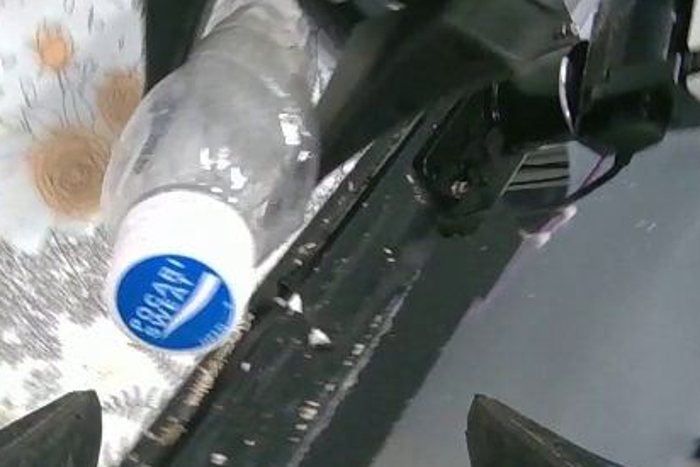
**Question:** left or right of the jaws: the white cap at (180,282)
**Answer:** left

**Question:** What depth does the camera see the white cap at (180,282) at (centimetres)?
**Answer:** ~13.6 cm

